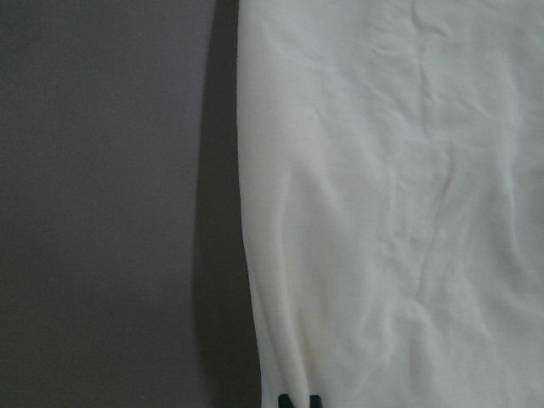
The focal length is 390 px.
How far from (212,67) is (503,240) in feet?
0.568

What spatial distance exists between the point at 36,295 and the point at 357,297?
0.129 m

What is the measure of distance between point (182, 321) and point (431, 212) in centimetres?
12.7

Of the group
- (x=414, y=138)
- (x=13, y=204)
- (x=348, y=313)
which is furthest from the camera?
(x=414, y=138)

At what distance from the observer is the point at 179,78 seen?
0.166m

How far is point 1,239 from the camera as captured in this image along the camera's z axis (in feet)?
0.475

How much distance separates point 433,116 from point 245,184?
10.4cm

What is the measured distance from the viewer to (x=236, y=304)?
17.0 centimetres

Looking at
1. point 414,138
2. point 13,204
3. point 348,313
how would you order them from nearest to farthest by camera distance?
point 13,204, point 348,313, point 414,138

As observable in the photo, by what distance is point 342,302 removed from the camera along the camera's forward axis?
172 millimetres

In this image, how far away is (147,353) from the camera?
15.9 centimetres

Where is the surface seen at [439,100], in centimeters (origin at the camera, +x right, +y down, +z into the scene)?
(8.5, -5.3, 19.9)

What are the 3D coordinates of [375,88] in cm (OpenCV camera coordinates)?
(4.9, -5.6, 18.9)

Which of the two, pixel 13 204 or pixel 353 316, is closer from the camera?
pixel 13 204

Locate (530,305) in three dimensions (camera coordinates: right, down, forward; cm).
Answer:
(14.3, 5.5, 21.7)

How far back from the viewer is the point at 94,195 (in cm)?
15.5

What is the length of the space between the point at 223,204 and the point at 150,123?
0.045m

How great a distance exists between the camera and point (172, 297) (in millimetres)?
162

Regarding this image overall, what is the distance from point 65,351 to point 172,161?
0.275 feet

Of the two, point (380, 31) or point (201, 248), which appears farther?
point (380, 31)

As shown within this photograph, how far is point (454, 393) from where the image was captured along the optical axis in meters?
0.193

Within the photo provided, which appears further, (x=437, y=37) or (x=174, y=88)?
(x=437, y=37)

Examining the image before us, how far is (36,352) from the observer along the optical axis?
0.482ft
